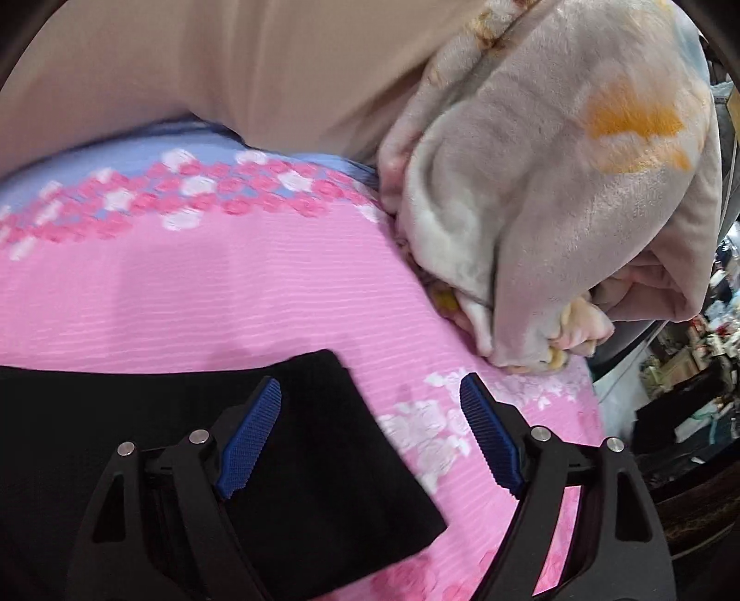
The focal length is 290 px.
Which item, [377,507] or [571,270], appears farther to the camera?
[571,270]

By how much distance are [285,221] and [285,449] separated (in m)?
0.188

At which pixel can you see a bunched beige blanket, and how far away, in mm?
(555, 184), 190 mm

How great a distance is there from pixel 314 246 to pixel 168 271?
4.75 inches

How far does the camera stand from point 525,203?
8.78 inches

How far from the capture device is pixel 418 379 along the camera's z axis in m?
0.187

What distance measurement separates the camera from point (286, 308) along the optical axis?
0.618 ft

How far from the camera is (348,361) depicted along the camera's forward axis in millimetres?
180

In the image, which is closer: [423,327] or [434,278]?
[423,327]

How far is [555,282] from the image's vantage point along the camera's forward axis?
19.1 centimetres

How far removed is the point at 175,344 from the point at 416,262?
0.710 feet

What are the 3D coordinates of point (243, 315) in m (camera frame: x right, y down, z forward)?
(-0.081, 0.009, 0.175)

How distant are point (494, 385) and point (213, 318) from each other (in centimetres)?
25.4

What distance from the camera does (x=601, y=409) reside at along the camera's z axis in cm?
32.4

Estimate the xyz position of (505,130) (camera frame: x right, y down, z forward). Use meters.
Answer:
(0.116, -0.144, 0.189)

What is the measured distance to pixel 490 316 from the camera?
10.12 inches

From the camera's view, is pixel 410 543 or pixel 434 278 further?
pixel 434 278

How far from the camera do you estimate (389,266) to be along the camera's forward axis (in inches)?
9.90

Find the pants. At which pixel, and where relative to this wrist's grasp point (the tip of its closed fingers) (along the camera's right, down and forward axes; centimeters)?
(323,444), offset (-2.3, 3.3, -0.2)
